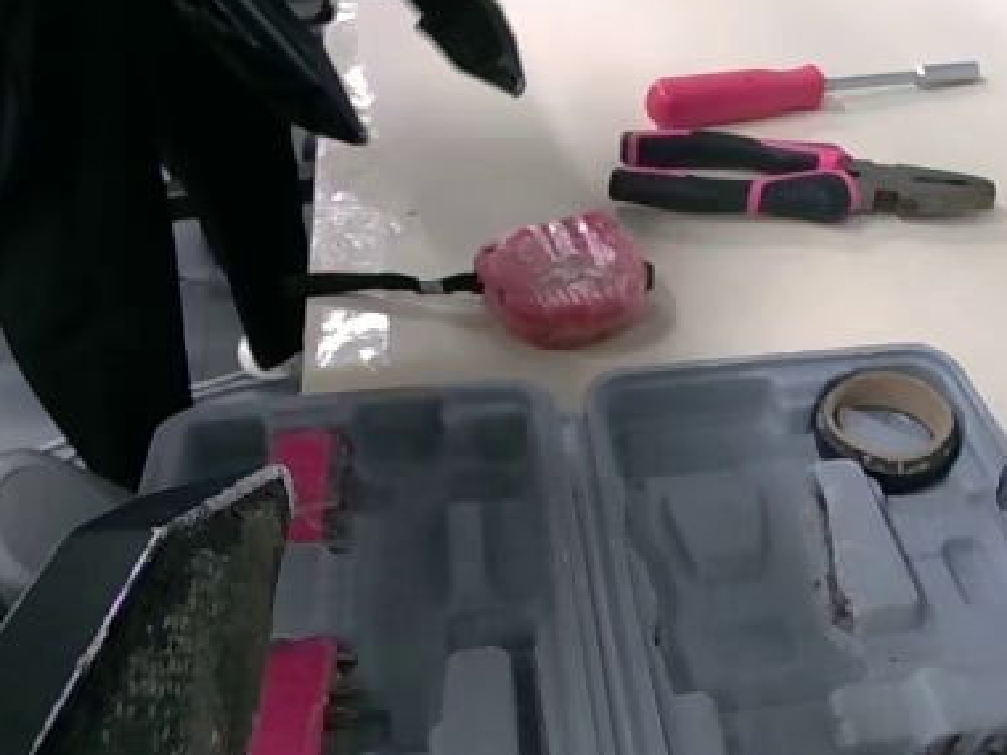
width of the dark tape roll	0.04 m
measured depth of the dark tape roll	0.32 m
